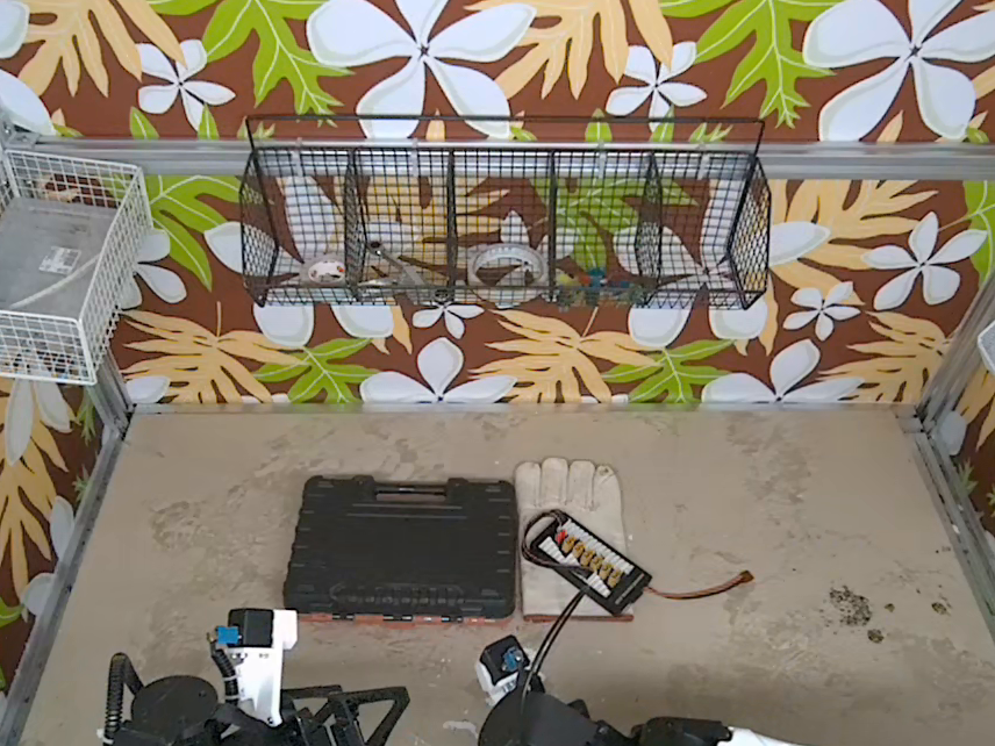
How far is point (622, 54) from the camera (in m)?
0.875
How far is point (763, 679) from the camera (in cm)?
97.0
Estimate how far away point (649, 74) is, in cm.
89.3
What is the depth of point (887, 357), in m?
1.199
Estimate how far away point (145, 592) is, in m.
1.047
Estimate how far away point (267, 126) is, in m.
0.937
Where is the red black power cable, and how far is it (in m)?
(745, 575), 1.049 m
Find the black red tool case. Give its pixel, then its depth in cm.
(360, 553), 102.1 cm
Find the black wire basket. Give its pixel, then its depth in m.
(356, 209), 0.983 m
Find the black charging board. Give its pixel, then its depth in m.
(553, 540), 1.045 m
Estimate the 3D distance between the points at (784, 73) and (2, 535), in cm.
100.0
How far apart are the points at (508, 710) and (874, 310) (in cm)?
83.2
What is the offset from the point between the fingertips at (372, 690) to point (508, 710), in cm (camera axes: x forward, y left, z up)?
-13.1, -11.4, 1.6
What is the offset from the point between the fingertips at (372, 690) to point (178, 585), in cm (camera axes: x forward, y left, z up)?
30.4, 27.7, 6.0
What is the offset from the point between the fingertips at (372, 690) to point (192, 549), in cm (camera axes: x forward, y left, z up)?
33.8, 27.2, 10.2
